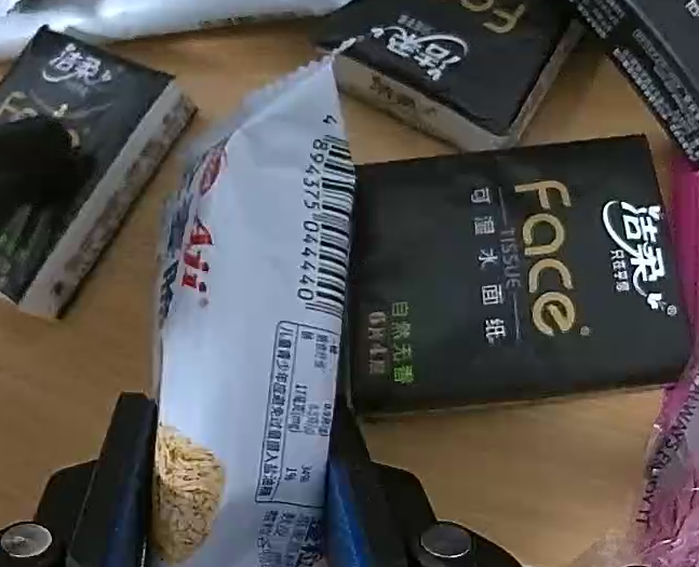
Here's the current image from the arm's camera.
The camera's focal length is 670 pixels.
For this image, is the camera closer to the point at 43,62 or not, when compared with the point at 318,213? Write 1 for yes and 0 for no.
0
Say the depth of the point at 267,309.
Approximately 3.9 inches
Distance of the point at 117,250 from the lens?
Approximately 5.9 inches
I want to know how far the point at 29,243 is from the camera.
Approximately 5.3 inches
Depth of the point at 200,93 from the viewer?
Approximately 6.2 inches
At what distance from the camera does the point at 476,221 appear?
Approximately 4.6 inches
